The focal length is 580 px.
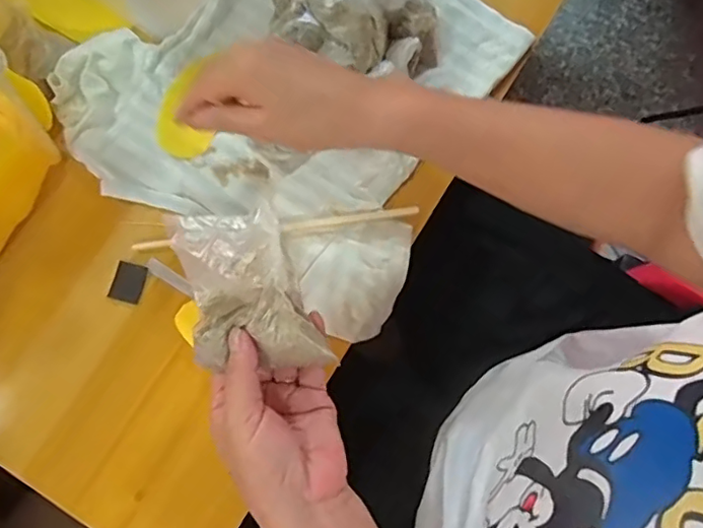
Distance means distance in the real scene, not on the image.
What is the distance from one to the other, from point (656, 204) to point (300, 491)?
0.891 feet

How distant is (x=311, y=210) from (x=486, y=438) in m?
0.218

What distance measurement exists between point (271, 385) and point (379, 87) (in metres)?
0.200

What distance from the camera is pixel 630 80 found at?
1.061m

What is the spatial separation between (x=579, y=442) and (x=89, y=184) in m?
0.405

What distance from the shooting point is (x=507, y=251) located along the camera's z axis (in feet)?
1.683

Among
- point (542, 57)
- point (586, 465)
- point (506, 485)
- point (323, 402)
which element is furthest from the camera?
point (542, 57)

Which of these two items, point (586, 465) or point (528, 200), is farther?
point (528, 200)

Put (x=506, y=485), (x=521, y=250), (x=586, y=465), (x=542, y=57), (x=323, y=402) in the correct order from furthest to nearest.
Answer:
(x=542, y=57), (x=521, y=250), (x=323, y=402), (x=506, y=485), (x=586, y=465)

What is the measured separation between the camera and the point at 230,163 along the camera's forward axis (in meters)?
0.484

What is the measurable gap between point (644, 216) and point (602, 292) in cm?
15.4

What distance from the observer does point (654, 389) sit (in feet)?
0.868

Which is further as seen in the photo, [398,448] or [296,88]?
[398,448]

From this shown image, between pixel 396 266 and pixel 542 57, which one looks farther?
pixel 542 57

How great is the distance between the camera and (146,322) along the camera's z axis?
460 millimetres

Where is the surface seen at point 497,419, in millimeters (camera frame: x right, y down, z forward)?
(100, 107, 401)

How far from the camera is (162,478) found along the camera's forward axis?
17.12 inches

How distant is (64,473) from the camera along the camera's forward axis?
1.387 feet

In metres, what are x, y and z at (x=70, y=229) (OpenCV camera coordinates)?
(-0.225, -0.027, 0.468)

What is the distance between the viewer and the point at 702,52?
106.1 cm

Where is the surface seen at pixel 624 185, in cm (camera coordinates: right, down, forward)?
(16.8, -4.8, 35.9)

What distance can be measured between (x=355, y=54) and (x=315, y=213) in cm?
13.3

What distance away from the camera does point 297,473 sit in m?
0.338
